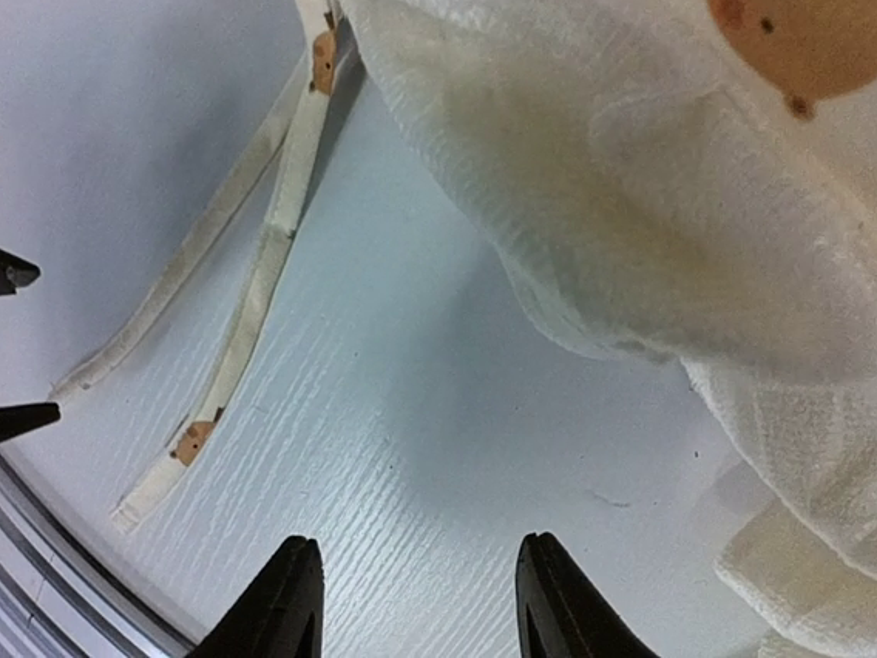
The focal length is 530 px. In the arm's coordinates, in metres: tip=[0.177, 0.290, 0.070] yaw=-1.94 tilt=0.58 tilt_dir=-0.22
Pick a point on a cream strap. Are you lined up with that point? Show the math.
Cream strap: at (207, 411)
Where the gripper would land: (444, 471)
Gap right in the picture ≈ -0.085 m
Gap up in the picture ≈ 0.018 m
Picture right, in the arm's axes = (cos(yaw), sin(yaw)) = (cos(-1.94), sin(-1.94)) = (-0.361, -0.933)
Picture up, in the arm's axes = (-sin(yaw), cos(yaw)) = (0.933, -0.361)
Move = gap right × picture right + gap up × picture up = -0.085 × (-0.361, -0.933) + 0.018 × (0.933, -0.361) = (0.047, 0.073) m
New position = tip + move = (0.177, 0.290) + (0.047, 0.073) = (0.224, 0.363) m
Length of the move = √(0.047² + 0.073²) = 0.087 m
Lined up (within 0.02 m)? 0.087 ≥ 0.02, so no
